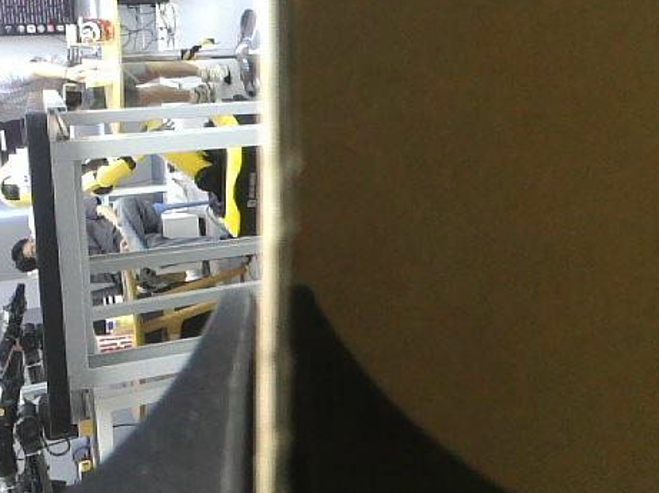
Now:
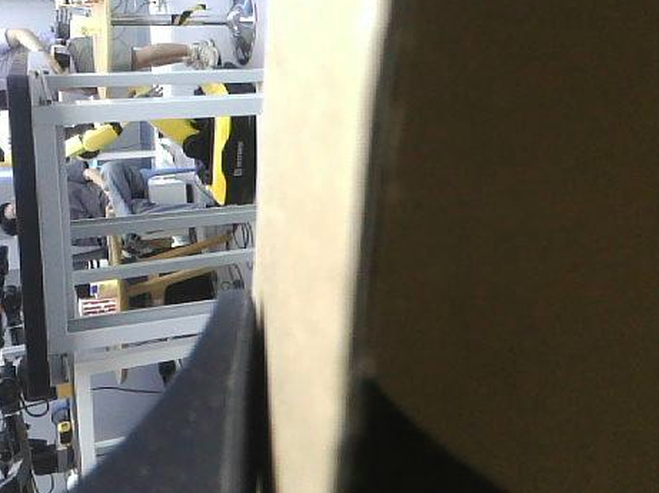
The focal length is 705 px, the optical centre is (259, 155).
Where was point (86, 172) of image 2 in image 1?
[98, 208]
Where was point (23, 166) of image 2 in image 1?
[42, 202]
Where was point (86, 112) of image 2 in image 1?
[100, 147]
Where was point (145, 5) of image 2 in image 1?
[153, 41]
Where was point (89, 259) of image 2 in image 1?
[104, 295]
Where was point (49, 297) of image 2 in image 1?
[69, 333]
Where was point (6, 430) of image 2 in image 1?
[28, 471]
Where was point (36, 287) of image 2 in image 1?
[57, 323]
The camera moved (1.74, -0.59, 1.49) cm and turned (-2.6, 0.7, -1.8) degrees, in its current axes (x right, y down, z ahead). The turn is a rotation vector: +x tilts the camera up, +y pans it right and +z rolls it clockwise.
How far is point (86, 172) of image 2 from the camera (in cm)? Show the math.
In image 1: (98, 208)
Lens distortion: small
Without the rotation = (98, 208) rotated by (2.6, -0.7, 1.8) degrees = (88, 171)
Shift in x = 88 - 86 = 2 px, too small to triangulate
Depth by eye ~ 463.2 cm
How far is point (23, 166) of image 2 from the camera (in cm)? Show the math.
In image 1: (42, 202)
Lens distortion: small
Without the rotation = (42, 202) rotated by (2.6, -0.7, 1.8) degrees = (32, 163)
Shift in x = 32 - 23 = 9 px, too small to triangulate
Depth by eye ~ 170.5 cm
